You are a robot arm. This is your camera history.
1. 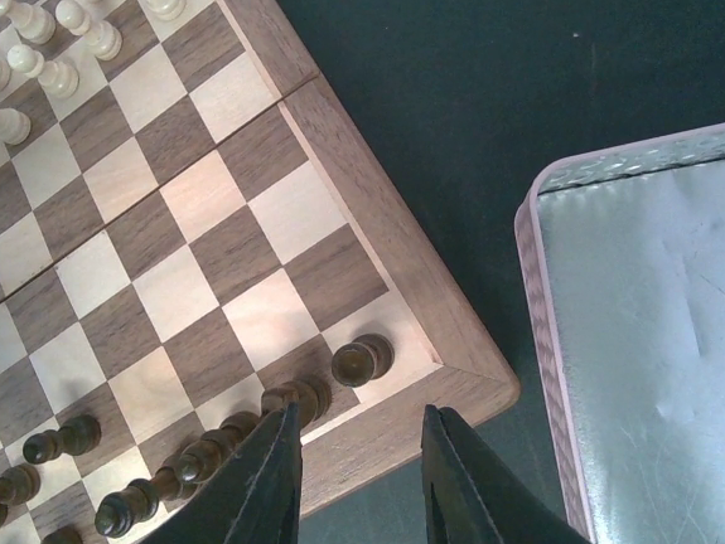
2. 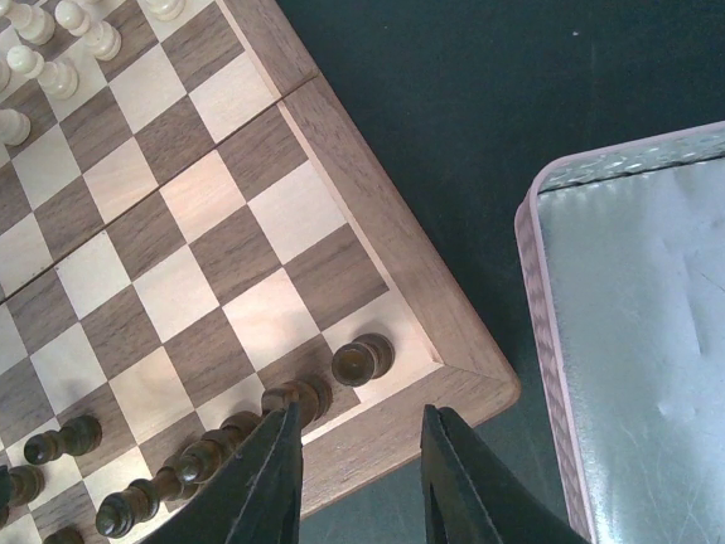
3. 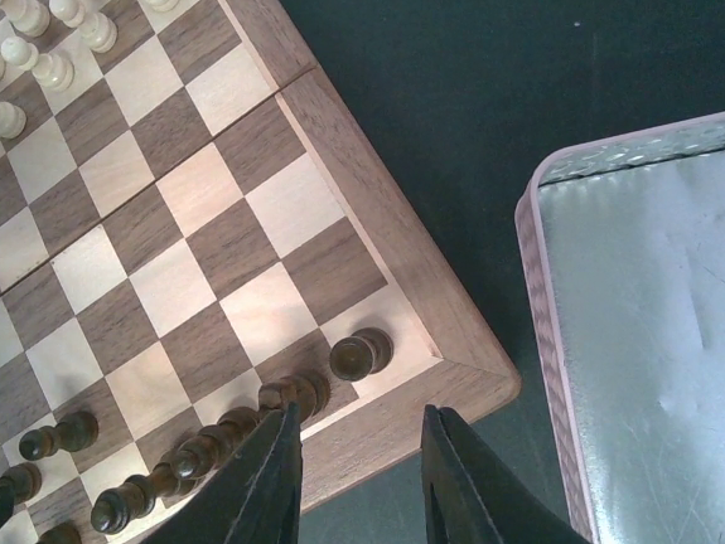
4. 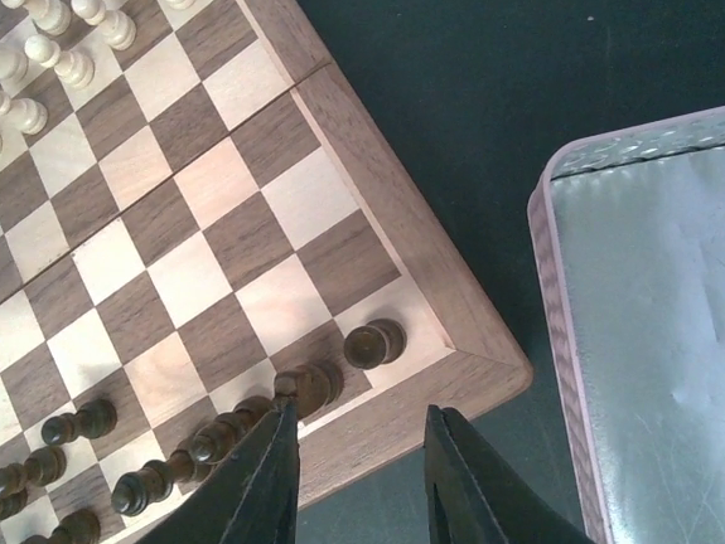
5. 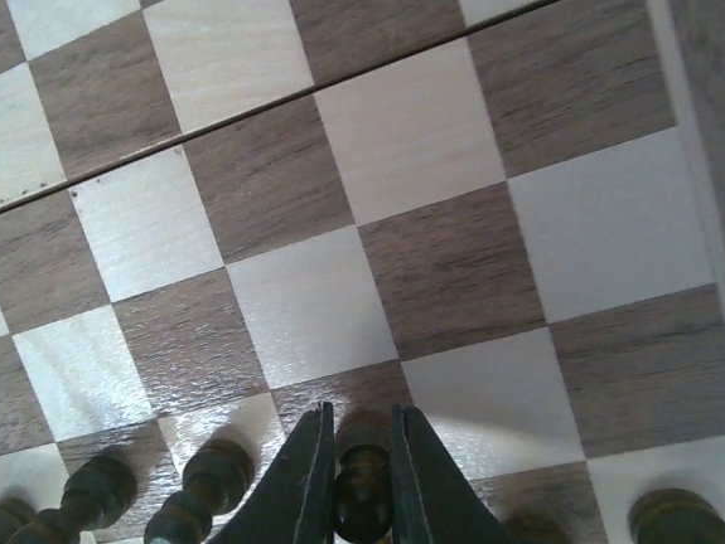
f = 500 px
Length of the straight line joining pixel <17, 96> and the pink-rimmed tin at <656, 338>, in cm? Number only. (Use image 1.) 29.6
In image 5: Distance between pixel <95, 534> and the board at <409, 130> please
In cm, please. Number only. 12.8
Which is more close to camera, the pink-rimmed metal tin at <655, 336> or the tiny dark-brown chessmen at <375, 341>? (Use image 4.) tiny dark-brown chessmen
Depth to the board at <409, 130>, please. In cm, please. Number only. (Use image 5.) 9.6
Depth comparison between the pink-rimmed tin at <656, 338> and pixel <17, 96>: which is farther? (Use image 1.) pixel <17, 96>
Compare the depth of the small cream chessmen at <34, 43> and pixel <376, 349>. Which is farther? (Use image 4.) small cream chessmen at <34, 43>
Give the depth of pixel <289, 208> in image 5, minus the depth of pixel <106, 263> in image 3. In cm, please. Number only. -10.2
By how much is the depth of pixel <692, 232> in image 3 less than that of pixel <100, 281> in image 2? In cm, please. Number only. 2.9
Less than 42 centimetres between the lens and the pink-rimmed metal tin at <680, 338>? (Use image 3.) yep
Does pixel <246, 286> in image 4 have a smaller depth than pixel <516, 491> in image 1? nope
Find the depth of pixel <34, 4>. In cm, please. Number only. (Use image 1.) 22.9
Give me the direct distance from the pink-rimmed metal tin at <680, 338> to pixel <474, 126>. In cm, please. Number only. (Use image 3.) 10.9
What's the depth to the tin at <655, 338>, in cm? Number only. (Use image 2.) 18.1
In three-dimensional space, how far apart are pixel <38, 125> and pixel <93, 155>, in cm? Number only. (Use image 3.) 3.6
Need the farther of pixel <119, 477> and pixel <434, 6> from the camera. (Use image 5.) pixel <119, 477>
